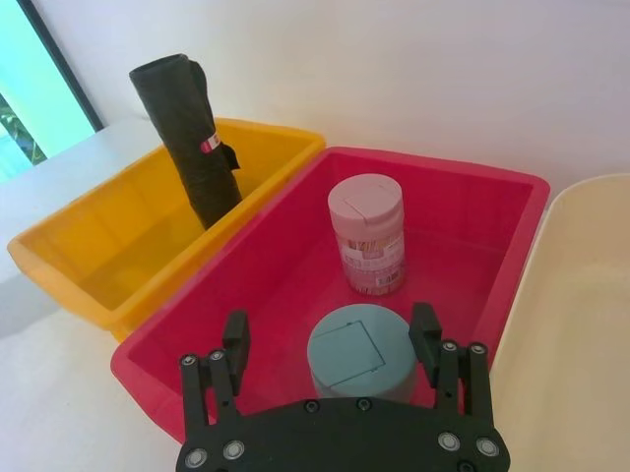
blue-lidded jar pixel: <356, 355>
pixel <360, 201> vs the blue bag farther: no blue bag in view
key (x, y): no key in this image
